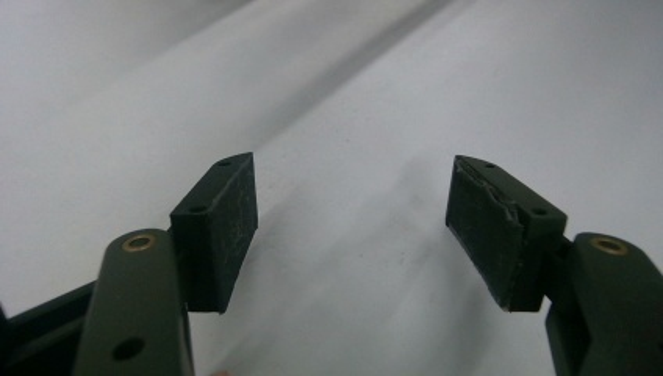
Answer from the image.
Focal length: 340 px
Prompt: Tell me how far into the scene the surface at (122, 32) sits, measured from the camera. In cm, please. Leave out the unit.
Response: 15.8

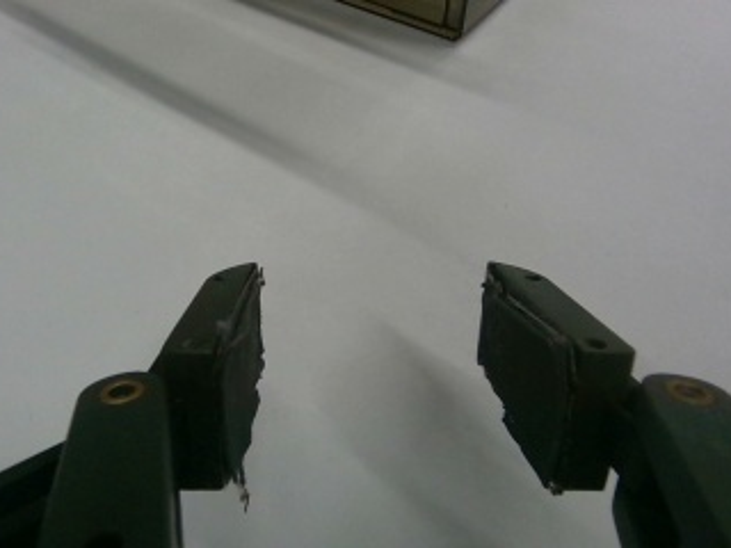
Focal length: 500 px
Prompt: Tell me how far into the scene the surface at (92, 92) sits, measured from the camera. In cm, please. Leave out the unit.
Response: 19.4

